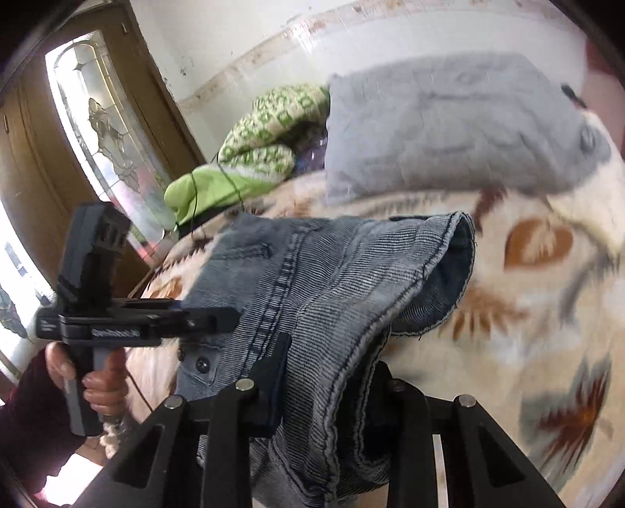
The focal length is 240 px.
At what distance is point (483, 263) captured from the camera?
26.0cm

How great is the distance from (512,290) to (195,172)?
0.772 metres

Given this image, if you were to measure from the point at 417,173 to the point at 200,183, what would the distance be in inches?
22.56

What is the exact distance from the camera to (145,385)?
0.302 meters

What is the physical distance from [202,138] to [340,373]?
4.587ft

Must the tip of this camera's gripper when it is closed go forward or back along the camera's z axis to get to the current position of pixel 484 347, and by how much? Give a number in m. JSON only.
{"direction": "forward", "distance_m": 0.050}

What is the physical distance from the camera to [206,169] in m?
0.595

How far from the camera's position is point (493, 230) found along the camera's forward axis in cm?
28.8

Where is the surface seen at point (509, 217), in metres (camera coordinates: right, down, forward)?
(0.315, -0.094, 0.289)

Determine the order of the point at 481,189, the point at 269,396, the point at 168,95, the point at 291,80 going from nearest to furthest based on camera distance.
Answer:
1. the point at 269,396
2. the point at 481,189
3. the point at 291,80
4. the point at 168,95

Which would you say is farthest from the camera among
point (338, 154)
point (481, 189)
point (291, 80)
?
point (291, 80)

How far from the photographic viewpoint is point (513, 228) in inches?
10.70

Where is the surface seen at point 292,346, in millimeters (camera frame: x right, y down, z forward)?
(-10, 30, 98)

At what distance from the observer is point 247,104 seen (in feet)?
2.865

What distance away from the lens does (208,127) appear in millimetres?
1043

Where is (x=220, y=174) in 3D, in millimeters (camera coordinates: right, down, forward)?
(-268, -284, 593)

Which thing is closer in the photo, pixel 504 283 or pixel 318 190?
pixel 504 283

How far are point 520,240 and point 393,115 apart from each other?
1.102ft

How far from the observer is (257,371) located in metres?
0.084

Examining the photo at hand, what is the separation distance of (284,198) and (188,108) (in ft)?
3.211

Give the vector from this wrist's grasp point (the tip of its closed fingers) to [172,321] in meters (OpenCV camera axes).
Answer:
(-0.095, -0.007, 0.005)

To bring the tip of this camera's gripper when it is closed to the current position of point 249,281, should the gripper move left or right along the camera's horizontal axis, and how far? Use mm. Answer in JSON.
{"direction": "left", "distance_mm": 47}

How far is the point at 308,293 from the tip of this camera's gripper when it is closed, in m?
0.027

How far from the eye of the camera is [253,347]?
0.440ft

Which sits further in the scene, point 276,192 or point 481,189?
point 276,192

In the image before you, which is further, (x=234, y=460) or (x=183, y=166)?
(x=183, y=166)

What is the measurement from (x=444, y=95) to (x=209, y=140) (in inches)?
47.20
